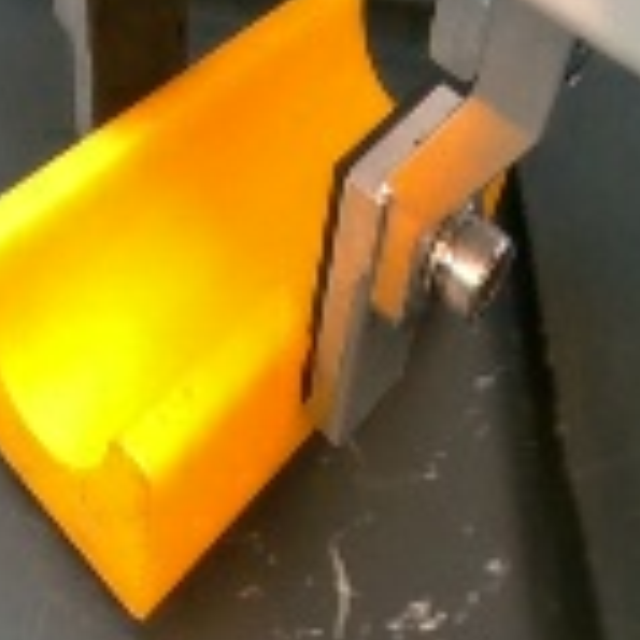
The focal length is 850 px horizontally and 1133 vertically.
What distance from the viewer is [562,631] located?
0.497 feet

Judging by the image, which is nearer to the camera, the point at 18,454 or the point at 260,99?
the point at 18,454

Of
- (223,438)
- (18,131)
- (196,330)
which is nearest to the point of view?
(223,438)

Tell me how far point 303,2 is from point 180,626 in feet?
0.315

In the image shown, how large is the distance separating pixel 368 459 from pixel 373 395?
0.114 ft

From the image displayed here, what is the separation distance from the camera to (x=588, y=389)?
16.3cm

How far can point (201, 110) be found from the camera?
15.2 centimetres

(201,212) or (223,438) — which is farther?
(201,212)

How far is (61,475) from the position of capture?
0.399 ft

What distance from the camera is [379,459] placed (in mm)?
163

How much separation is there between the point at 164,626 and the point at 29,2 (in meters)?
0.141

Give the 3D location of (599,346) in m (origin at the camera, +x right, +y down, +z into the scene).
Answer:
(0.051, 0.004, 0.166)

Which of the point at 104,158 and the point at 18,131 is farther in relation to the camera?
the point at 18,131

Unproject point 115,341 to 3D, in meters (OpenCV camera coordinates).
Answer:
(-0.033, 0.003, 0.134)

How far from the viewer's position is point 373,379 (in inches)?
5.02

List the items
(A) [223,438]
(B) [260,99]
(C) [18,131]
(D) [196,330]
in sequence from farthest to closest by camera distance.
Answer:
(C) [18,131] → (B) [260,99] → (D) [196,330] → (A) [223,438]

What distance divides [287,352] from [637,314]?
0.245 ft

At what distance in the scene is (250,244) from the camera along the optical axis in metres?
0.152

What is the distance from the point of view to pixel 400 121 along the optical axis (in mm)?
113

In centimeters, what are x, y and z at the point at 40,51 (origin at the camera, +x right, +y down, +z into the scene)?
(-7.0, -5.1, 20.9)

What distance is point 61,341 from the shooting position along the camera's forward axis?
5.11 inches

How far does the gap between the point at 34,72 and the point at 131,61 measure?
0.240 feet
